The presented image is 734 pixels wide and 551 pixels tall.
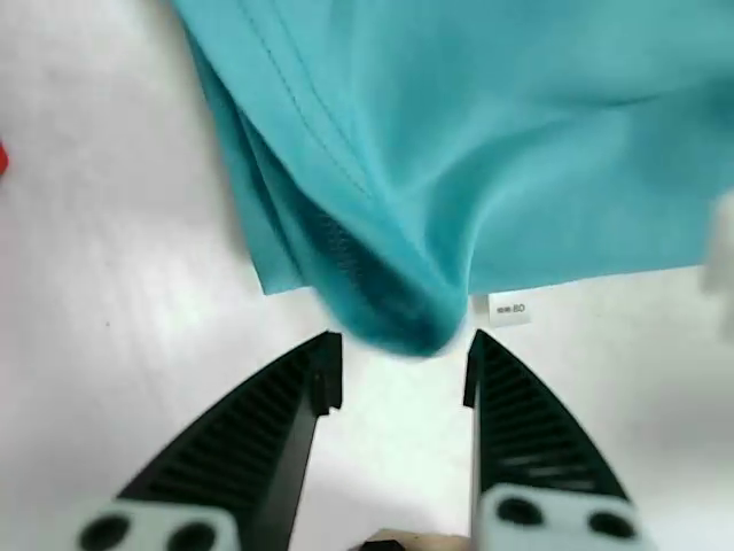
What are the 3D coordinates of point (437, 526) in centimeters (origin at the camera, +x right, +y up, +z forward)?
(2.9, -10.4, 21.5)

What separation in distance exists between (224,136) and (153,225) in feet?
0.12

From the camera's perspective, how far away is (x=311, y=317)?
168 millimetres

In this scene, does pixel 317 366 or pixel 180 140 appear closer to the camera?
pixel 317 366

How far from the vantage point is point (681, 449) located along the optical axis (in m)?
0.20

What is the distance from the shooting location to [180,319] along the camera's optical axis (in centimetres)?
16.7

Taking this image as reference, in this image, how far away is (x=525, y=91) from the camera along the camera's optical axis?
138 mm

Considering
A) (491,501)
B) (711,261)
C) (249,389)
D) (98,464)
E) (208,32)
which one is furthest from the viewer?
(98,464)

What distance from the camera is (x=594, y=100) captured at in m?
0.14

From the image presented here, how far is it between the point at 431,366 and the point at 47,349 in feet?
0.42

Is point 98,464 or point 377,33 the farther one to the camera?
point 98,464

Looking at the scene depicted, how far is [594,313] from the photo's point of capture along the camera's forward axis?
17.0 cm

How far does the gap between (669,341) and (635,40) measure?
98 millimetres

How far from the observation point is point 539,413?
0.323 ft

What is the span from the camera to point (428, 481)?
0.665ft

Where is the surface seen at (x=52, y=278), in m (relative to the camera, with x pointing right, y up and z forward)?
(-0.097, -0.001, 0.160)

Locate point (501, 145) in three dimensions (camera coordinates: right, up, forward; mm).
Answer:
(38, 36, 144)

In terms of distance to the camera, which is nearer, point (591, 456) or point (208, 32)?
point (591, 456)

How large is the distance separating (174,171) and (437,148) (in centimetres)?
7.4

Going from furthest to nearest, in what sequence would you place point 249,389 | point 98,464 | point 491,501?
point 98,464 > point 249,389 > point 491,501

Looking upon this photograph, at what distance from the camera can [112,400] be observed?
0.595 feet

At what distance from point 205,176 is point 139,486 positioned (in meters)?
0.09
